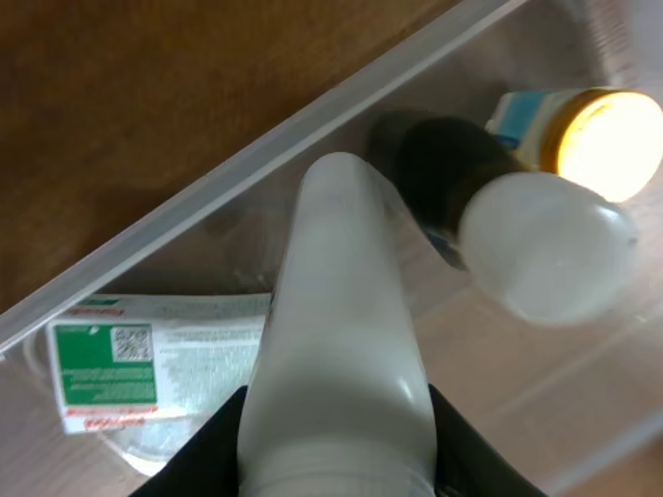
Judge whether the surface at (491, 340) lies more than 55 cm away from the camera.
No
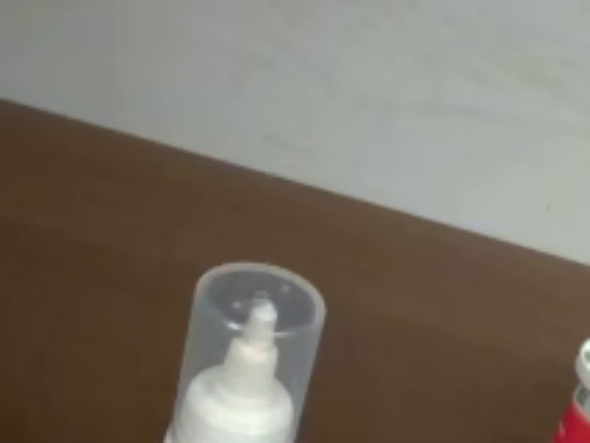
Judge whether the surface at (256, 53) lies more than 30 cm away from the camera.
Yes
